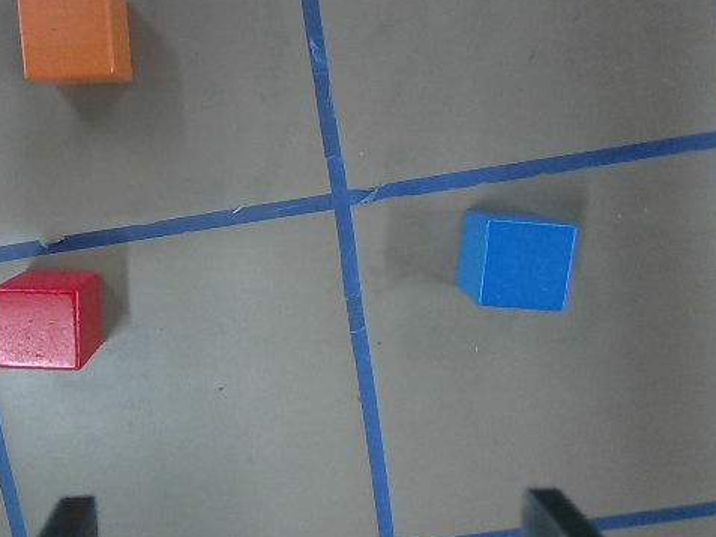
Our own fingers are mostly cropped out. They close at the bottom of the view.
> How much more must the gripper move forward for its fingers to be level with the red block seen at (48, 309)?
221 millimetres or so.
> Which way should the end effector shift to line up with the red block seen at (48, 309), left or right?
Left!
